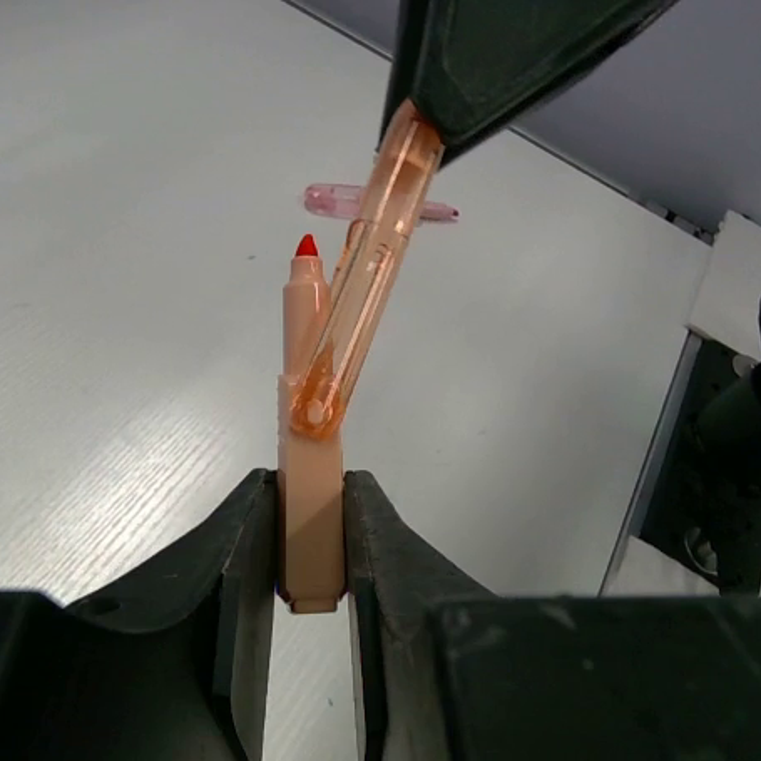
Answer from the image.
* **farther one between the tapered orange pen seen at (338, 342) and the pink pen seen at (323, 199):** pink pen
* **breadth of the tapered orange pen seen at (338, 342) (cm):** 1.1
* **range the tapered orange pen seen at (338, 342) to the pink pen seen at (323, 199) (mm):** 357
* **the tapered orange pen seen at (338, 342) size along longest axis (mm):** 72
